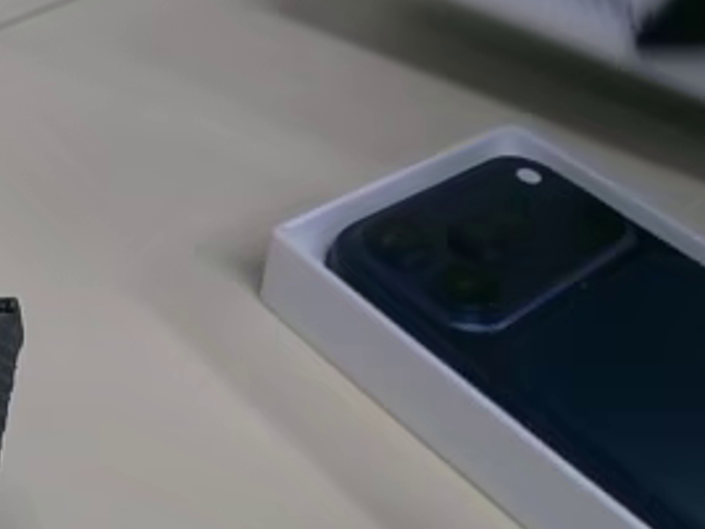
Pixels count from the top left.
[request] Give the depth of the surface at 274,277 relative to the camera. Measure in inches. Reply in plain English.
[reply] Seen from the camera, the surface at 274,277 lies at a depth of 8.8in.
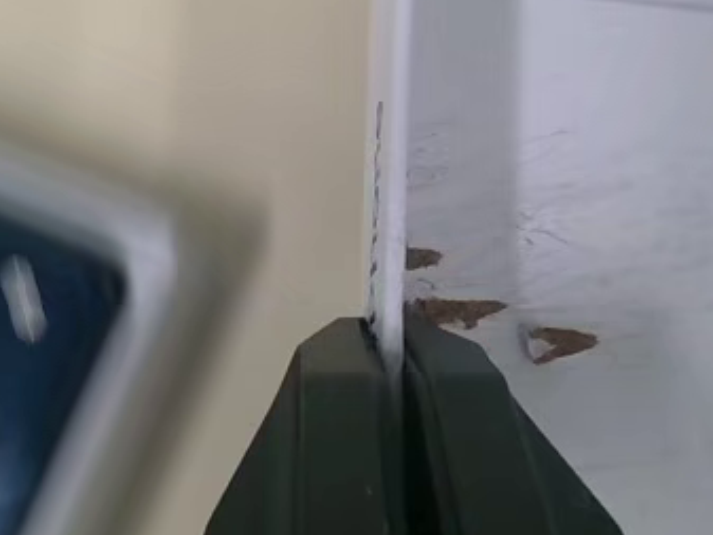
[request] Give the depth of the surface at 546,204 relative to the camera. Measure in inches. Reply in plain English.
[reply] Seen from the camera, the surface at 546,204 lies at a depth of 4.9in.
